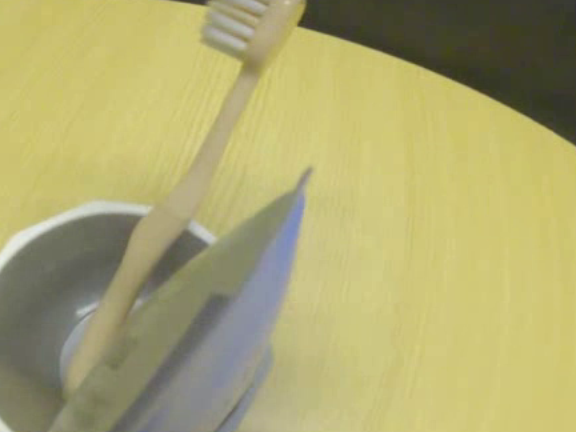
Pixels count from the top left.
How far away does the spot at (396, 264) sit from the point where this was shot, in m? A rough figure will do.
about 0.25m

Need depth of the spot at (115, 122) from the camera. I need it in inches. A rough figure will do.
about 10in

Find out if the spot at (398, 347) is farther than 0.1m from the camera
yep

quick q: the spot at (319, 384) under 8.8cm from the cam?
nope

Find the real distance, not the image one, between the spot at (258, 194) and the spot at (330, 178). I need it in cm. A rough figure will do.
about 5cm

